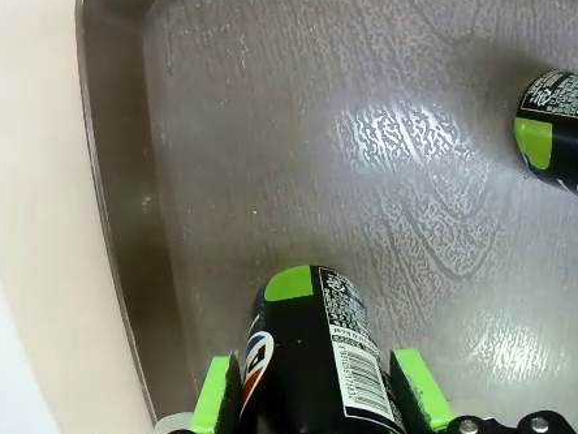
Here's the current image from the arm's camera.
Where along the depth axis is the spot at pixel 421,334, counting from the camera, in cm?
Roughly 22.2 cm.
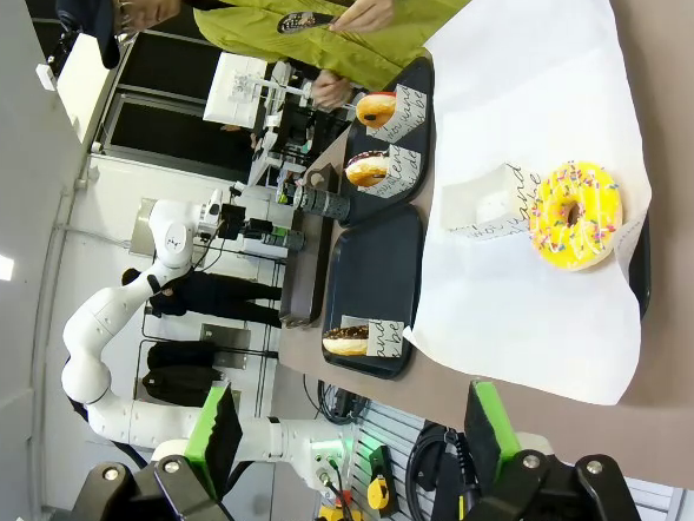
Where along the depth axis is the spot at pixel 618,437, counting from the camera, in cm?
Roughly 24.6 cm.
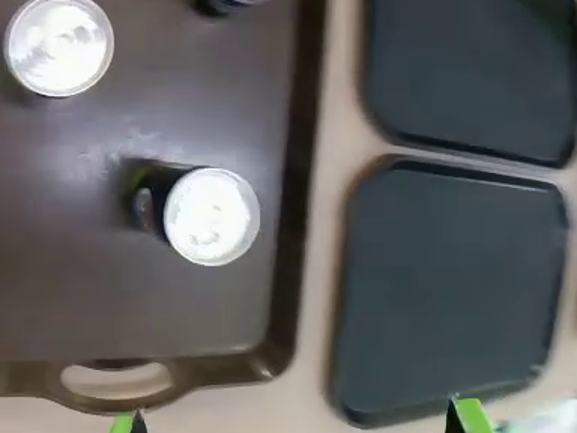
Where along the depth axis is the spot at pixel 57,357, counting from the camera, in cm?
Roughly 36.7 cm.
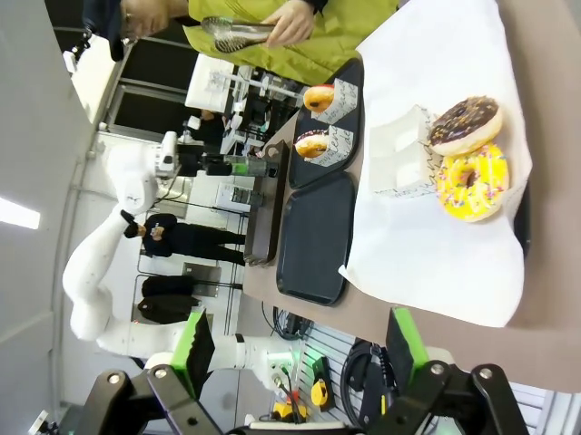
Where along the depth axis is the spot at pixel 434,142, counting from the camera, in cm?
Roughly 27.9 cm.
